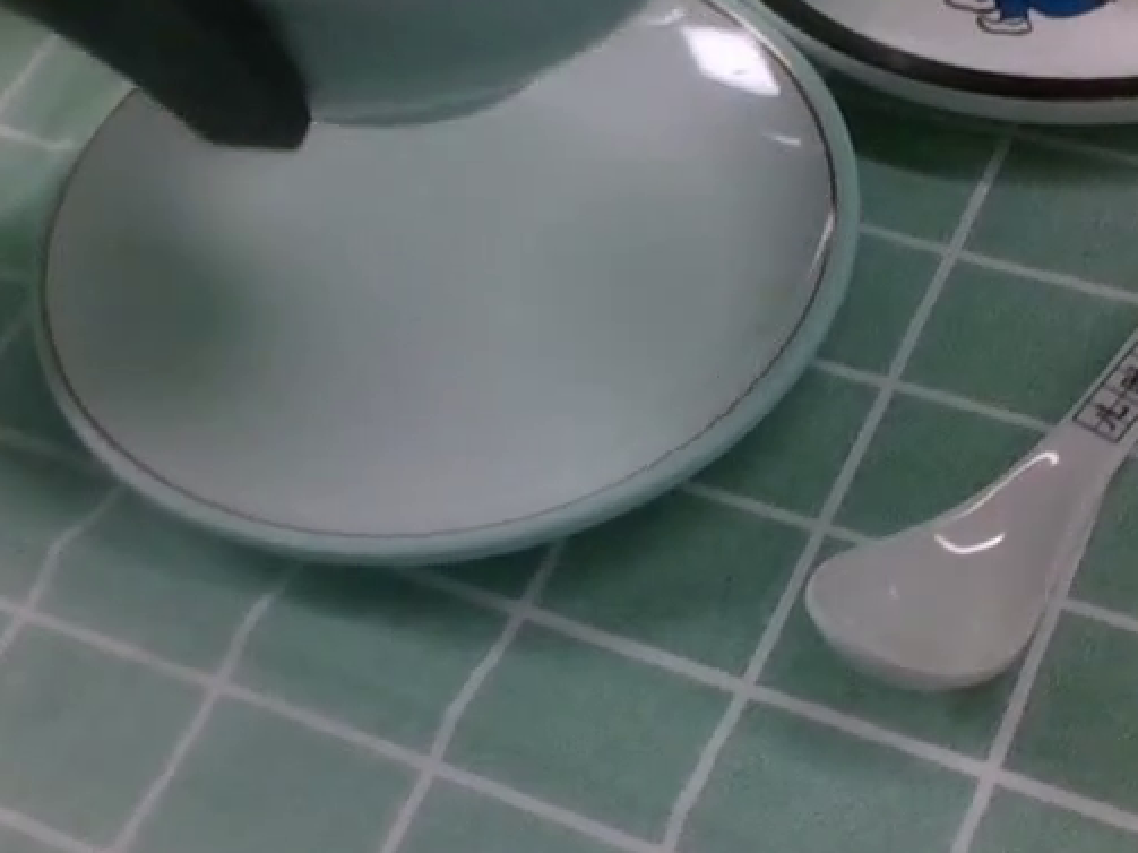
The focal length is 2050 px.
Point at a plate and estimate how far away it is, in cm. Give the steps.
Pixel: (428, 333)
Edges: (52, 379), (856, 212)
Size in the image = √((856 − 52)² + (379 − 212)²) = 821 px
Real size ≈ 17.4 cm
Depth = focal length × real size ÷ size in the image = 2050 × 17.4 ÷ 821 = 43.4 cm
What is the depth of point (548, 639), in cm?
40.1
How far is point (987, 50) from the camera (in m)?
0.479
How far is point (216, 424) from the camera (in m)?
0.428
